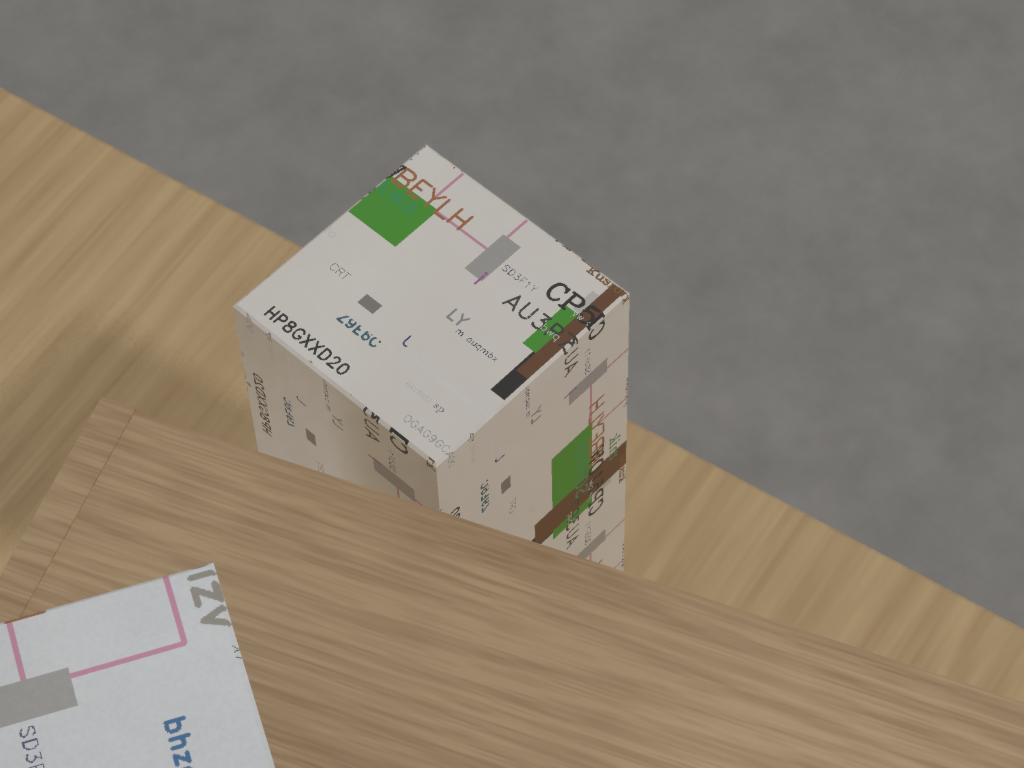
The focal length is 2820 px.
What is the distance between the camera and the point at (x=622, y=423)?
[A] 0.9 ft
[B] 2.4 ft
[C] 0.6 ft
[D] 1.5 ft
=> [B]
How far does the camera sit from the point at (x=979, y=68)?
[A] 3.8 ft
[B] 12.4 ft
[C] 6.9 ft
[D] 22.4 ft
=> [C]
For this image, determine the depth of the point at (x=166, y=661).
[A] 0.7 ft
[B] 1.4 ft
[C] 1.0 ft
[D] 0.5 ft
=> [B]
